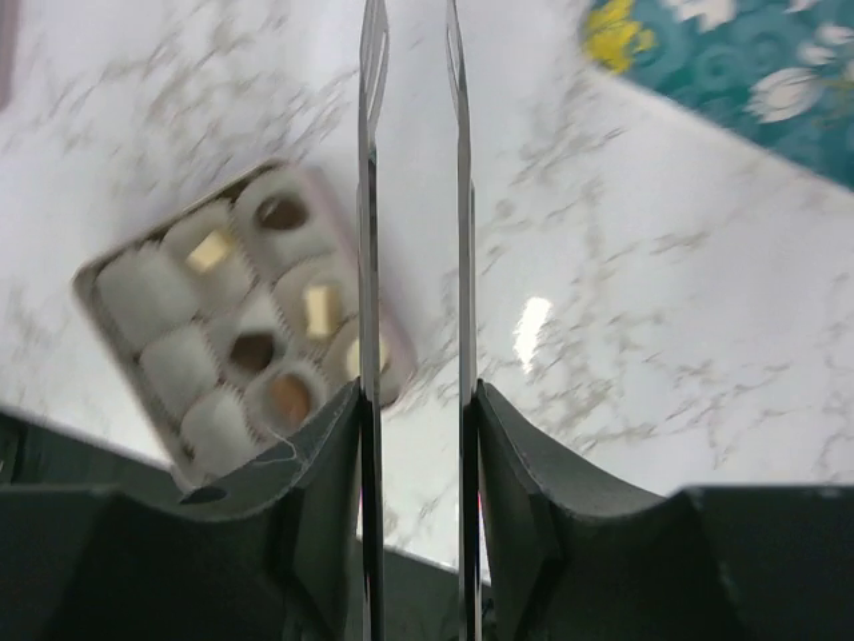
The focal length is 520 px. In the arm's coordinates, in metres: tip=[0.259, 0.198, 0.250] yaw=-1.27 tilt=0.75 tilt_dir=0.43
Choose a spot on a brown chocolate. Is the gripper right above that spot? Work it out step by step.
Brown chocolate: pixel (254, 347)
Going straight down, the gripper lands at: (458, 310)
Gap right in the image ≈ -0.146 m
Gap up in the image ≈ -0.025 m
Image right, in the arm's axes = (cos(yaw), sin(yaw)) = (cos(-1.27), sin(-1.27)) = (0.296, -0.955)
Image up, in the arm's axes = (-sin(yaw), cos(yaw)) = (0.955, 0.296)
Move = gap right · image right + gap up · image up = -0.146 · (0.296, -0.955) + (-0.025) · (0.955, 0.296) = (-0.067, 0.132) m
Goal = tip + move = (0.259, 0.198) + (-0.067, 0.132) = (0.192, 0.330) m
Distance to move = √((-0.067)² + 0.132²) = 0.148 m
Lined up (within 0.02 m)? 0.148 ≥ 0.02, so no
